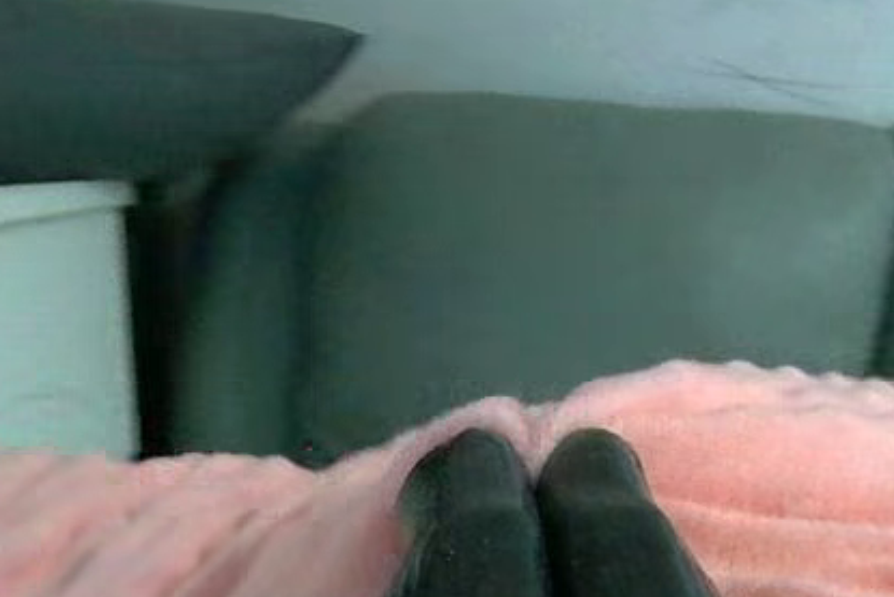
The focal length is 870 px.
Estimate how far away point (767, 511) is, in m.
0.120
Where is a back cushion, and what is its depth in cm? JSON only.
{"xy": [509, 244], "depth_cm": 80.6}
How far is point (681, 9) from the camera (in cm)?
88.2
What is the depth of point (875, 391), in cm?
15.1
